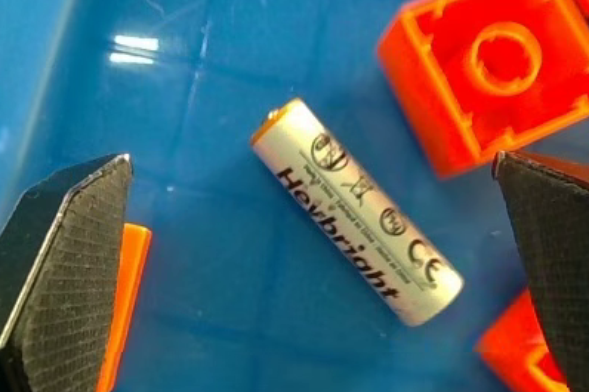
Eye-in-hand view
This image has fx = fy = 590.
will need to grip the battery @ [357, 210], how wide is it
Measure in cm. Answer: Approx. 1.5 cm
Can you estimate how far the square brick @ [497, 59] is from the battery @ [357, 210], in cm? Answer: Approx. 4.6 cm
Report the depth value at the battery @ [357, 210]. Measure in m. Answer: Approx. 0.123 m
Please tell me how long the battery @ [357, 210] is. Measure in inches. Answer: Approx. 2.1 in
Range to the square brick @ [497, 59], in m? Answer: Approx. 0.128 m
